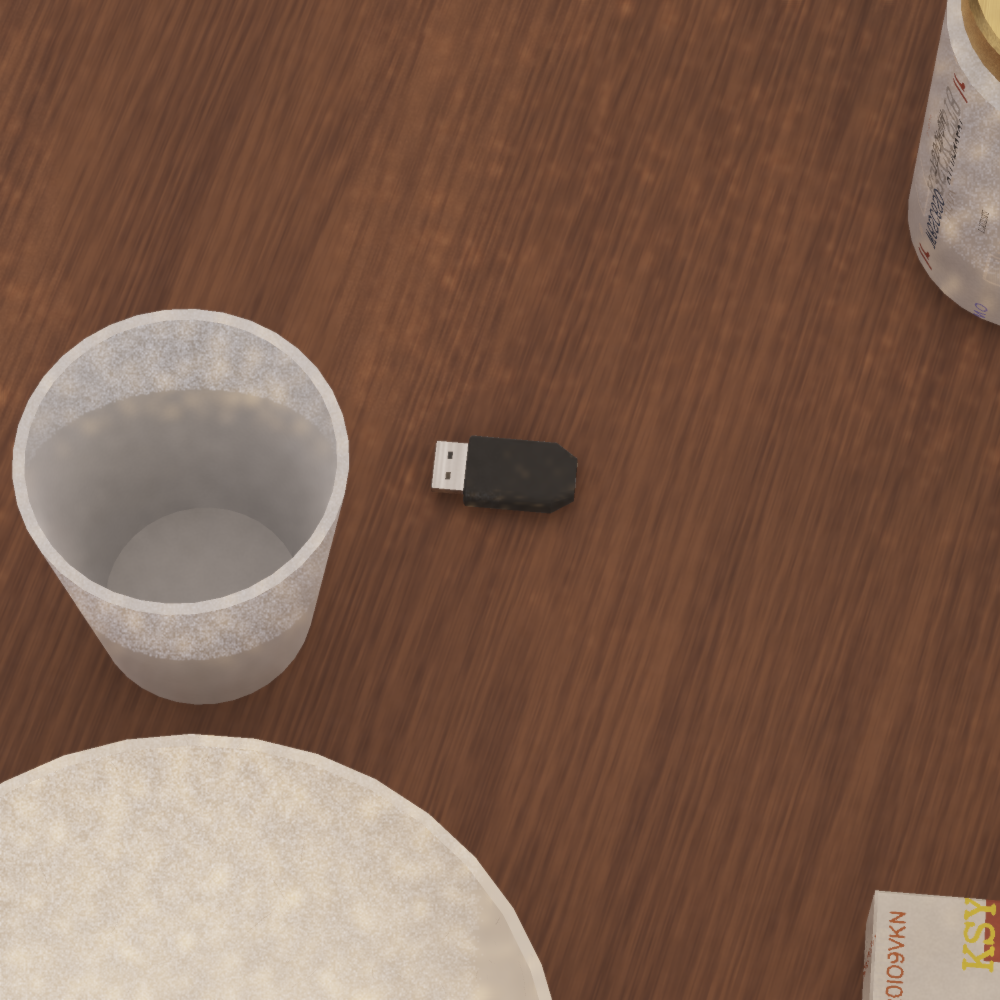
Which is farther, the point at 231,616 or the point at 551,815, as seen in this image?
the point at 551,815

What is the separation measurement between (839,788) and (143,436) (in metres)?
0.205

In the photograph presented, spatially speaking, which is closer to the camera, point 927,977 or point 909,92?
point 927,977

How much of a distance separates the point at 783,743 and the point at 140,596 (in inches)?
6.94

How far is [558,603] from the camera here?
1101 mm

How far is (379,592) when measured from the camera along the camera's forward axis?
3.617ft

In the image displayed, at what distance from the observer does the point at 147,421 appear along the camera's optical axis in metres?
1.067

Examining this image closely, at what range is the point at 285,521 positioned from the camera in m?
1.094

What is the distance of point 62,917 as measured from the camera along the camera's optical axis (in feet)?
3.430

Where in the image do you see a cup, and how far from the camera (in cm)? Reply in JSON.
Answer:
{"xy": [186, 496], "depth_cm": 110.2}

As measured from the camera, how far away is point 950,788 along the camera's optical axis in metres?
1.080

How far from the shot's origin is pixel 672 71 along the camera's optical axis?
1.168 m

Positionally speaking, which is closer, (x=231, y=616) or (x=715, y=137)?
(x=231, y=616)

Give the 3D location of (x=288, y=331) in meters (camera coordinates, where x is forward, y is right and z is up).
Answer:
(1.134, -0.059, 0.047)

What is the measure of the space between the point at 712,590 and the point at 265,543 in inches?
4.77

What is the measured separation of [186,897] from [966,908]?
19.9 centimetres

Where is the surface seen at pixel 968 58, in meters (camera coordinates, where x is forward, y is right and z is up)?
(1.038, 0.119, 0.112)

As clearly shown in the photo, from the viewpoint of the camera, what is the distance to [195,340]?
40.96 inches
